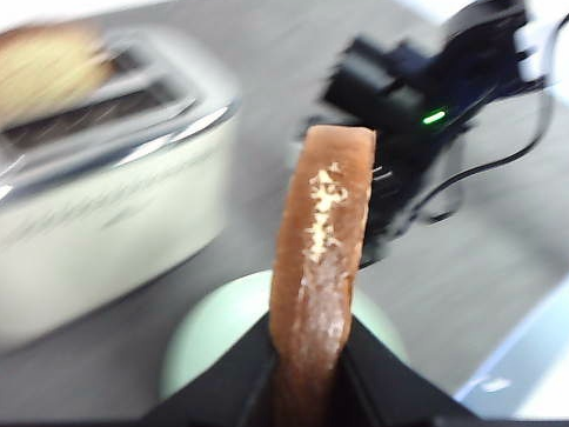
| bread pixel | (322, 246) |
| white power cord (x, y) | Not visible |
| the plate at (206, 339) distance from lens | 0.485 metres |
